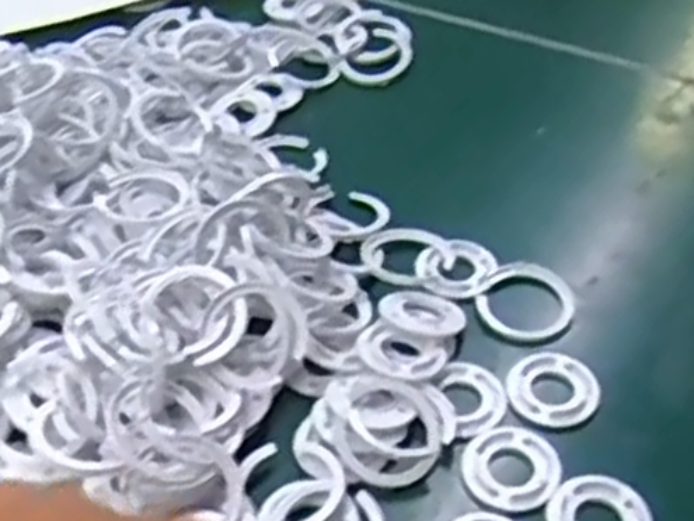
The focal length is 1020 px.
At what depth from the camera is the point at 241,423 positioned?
0.479 metres

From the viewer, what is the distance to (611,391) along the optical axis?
1.650 feet

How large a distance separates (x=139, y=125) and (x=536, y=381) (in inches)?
11.06

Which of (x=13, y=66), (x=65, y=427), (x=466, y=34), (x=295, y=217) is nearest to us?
(x=65, y=427)

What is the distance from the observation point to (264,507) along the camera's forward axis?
1.513 feet

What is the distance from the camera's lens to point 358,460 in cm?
46.7

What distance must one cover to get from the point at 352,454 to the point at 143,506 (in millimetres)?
94

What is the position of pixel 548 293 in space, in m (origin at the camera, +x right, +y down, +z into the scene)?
(0.110, 0.018, 0.552)

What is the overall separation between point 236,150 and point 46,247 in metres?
0.136

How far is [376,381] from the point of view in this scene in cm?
49.6

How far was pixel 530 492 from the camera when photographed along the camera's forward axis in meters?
0.457

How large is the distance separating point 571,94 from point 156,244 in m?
0.301

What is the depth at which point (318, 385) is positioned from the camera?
513 mm

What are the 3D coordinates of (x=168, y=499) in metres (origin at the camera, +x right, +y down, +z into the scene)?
(-0.077, 0.104, 0.451)

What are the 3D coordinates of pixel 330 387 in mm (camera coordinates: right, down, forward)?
(-8, 62, 501)

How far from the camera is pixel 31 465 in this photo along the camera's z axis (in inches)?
17.83

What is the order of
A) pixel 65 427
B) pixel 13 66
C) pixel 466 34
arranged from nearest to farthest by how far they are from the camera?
pixel 65 427 → pixel 13 66 → pixel 466 34

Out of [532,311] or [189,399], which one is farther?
[532,311]

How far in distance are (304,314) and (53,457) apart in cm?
13.7

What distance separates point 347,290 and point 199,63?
24.1 cm

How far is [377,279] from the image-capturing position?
553mm

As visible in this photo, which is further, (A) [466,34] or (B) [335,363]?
(A) [466,34]

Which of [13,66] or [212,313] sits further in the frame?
[13,66]
